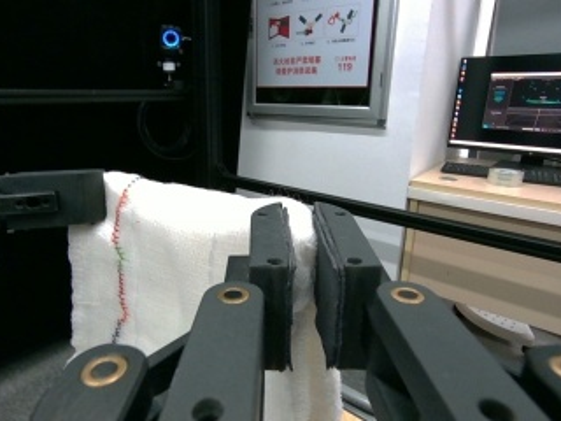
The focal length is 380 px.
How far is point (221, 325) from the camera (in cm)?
6.1
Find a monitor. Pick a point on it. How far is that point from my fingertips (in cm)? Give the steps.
Where the fingertips would meet: pixel (295, 232), depth ≈ 11.2 cm
Monitor: pixel (546, 106), depth ≈ 136.3 cm
Ahead = object depth − fingertip depth = 136.3 − 11.2 = 125.1 cm
Right of the fingertips ≈ 100.3 cm
Down from the fingertips ≈ -38.2 cm
Total distance = √(ahead² + right² + down²) = √(125.1² + 100.3² + (-38.2)²) = 164.8 cm
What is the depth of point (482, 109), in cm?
149.7
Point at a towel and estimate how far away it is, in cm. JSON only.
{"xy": [149, 256], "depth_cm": 16.8}
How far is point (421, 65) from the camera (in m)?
1.21
